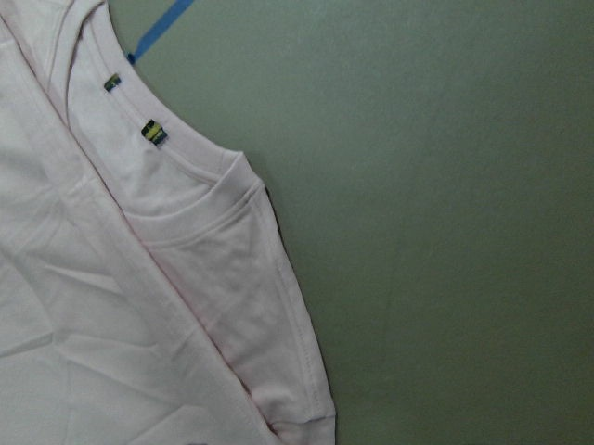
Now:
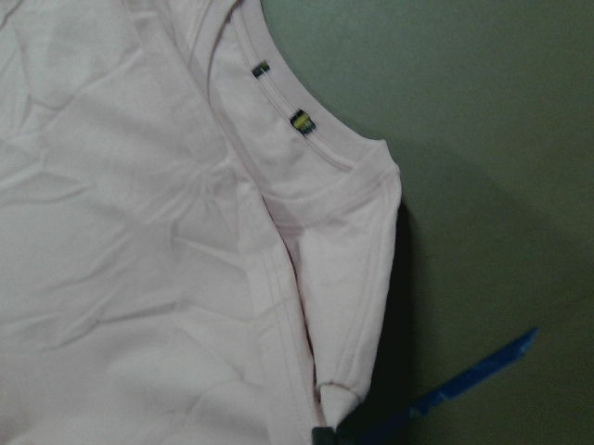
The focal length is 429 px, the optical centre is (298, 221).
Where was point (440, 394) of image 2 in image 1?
out of view
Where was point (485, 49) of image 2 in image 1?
out of view
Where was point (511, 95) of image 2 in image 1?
out of view
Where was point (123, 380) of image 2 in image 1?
out of view
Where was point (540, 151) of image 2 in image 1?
out of view
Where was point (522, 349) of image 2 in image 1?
out of view
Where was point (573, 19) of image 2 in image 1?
out of view
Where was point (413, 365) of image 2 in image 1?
out of view
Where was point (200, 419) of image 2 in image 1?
out of view
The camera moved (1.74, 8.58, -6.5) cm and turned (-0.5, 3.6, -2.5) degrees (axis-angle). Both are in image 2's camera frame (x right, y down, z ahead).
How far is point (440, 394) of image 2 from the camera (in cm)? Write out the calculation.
In image 1: out of view, so can't triangulate
Depth by eye ≈ 26.5 cm
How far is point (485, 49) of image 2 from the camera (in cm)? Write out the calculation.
In image 1: out of view, so can't triangulate
Depth by eye ≈ 26.9 cm
